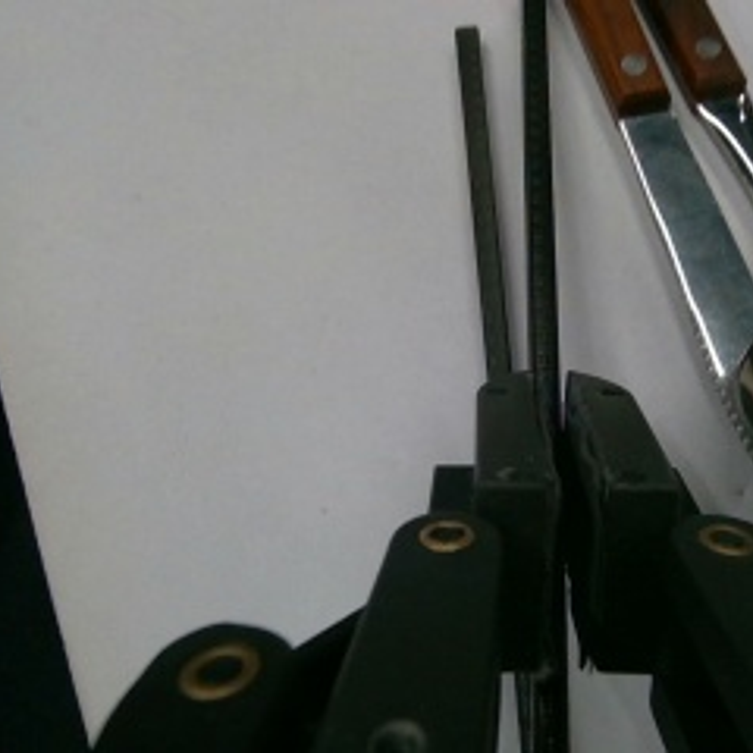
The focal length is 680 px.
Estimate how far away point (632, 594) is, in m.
0.07
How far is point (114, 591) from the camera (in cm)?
12.5
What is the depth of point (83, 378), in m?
0.14
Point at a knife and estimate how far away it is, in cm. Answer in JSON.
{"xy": [723, 296], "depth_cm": 13.7}
